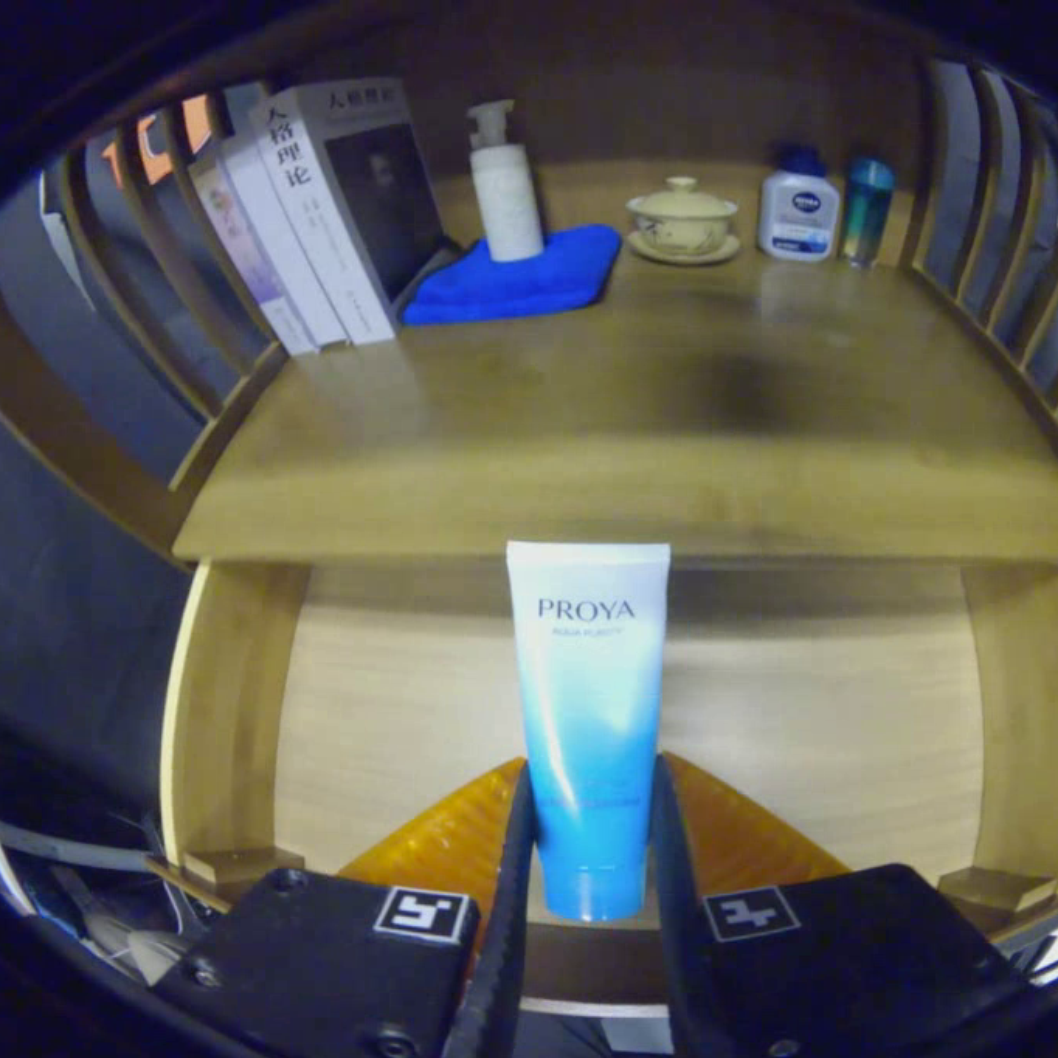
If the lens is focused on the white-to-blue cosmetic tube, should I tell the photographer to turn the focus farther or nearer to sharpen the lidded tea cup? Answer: Farther.
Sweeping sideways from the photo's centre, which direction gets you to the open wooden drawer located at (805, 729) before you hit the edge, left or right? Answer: Right.
